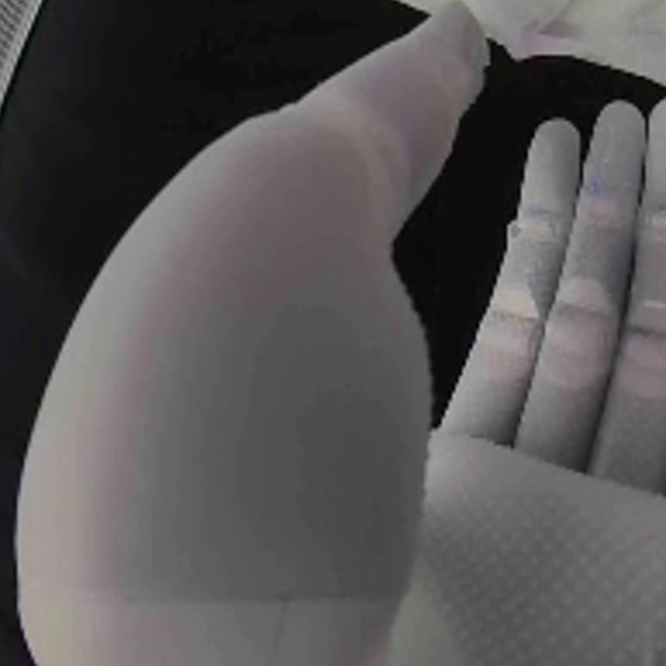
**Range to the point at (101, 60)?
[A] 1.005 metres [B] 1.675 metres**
A

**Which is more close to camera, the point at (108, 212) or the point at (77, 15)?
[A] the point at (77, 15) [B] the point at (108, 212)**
B

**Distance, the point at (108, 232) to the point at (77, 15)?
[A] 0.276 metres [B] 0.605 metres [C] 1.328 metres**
B

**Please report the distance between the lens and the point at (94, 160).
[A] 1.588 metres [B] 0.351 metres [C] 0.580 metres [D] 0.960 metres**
D

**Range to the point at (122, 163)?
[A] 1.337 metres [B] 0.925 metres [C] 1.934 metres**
B

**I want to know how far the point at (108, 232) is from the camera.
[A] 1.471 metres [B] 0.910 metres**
B

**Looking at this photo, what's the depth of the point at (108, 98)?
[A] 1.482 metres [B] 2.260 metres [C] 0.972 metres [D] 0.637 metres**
C

